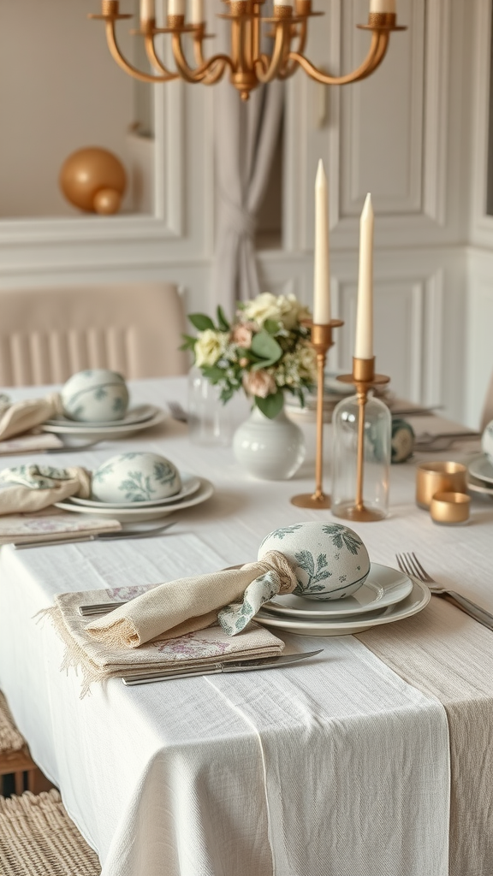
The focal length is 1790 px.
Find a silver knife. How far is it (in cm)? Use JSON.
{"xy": [218, 667], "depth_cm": 182.1}
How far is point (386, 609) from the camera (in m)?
1.950
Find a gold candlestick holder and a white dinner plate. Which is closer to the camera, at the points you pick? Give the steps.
Gold candlestick holder: at (321, 350), depth ~ 237.9 cm
White dinner plate: at (348, 624), depth ~ 188.9 cm
Comparison: 188.9 < 237.9
Closer to the camera: white dinner plate
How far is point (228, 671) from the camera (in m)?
1.819
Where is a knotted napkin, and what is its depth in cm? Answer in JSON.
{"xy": [197, 604], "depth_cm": 187.5}
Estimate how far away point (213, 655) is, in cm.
182.1
